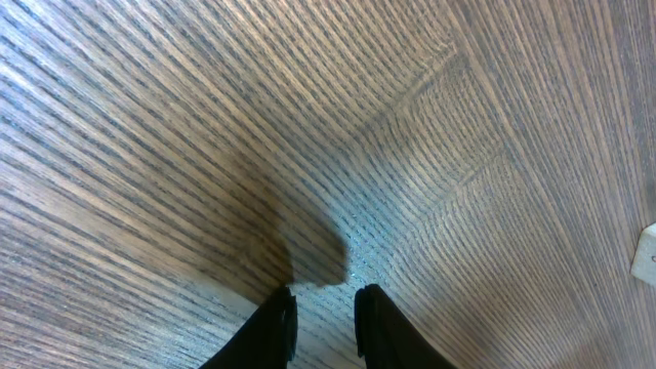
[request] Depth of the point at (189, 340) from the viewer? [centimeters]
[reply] 9.1 cm
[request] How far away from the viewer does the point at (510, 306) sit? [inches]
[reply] 5.7 in
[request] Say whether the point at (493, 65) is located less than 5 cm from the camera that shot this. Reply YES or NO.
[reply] NO
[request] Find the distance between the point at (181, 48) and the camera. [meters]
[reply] 0.066 m
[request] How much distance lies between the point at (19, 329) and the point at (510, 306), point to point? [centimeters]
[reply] 16.5 cm
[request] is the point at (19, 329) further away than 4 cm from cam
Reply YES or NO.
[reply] YES
